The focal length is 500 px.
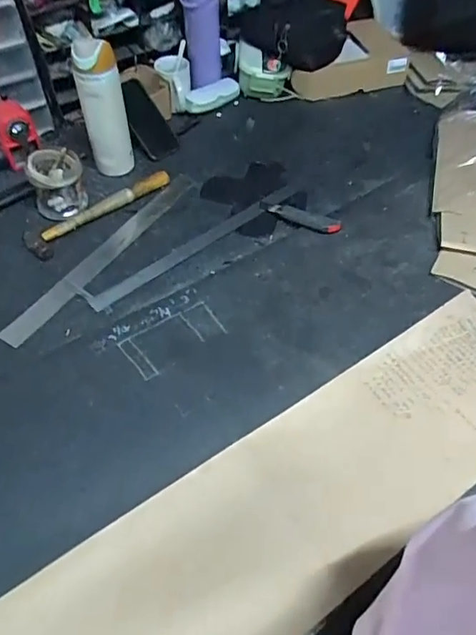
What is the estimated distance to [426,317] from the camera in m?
0.802

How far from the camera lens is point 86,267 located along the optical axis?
0.905 metres

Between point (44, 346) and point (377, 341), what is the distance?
52.2 cm

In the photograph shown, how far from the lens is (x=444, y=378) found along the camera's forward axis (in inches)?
29.79

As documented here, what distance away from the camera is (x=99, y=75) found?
84.3 cm

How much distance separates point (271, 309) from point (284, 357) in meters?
0.088

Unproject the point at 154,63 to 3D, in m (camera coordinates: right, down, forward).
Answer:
(-0.191, -0.576, 1.135)

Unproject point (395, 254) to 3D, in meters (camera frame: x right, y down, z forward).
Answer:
(0.291, -0.115, 0.922)

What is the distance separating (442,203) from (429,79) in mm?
534

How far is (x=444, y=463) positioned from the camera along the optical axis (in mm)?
676

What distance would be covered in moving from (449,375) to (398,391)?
0.291ft

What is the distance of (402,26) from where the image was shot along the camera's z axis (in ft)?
5.457

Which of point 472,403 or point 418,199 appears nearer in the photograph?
point 472,403

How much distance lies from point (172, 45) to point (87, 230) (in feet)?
1.594

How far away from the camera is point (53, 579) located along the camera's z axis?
559 mm

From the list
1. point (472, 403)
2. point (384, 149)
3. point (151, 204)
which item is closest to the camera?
point (472, 403)

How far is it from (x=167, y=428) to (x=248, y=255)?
35.7 centimetres

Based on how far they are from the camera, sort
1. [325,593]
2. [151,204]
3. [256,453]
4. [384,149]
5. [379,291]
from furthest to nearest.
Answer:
[384,149], [151,204], [379,291], [256,453], [325,593]

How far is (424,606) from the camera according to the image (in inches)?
15.25

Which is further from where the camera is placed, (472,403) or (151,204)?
(151,204)

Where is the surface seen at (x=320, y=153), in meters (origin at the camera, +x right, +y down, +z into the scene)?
(0.217, -0.431, 1.315)

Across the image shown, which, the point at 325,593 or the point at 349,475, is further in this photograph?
the point at 349,475

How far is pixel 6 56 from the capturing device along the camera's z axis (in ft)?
3.327
